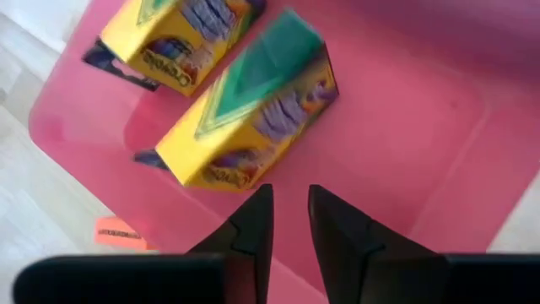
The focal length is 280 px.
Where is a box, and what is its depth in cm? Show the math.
Pixel: (237, 130)
Edge pixels: (184, 185), (321, 40)
Span in the image = √((321 - 184)² + (185 - 40)²) = 199 px
Physical span ≈ 9.6 cm
Depth = focal length · physical span / span in the image = 280 · 9.6 / 199 = 13.5 cm
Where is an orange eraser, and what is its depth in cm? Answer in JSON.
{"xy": [115, 233], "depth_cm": 22.5}
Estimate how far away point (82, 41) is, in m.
0.269
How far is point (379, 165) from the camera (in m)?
0.181
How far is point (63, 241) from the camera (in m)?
0.247
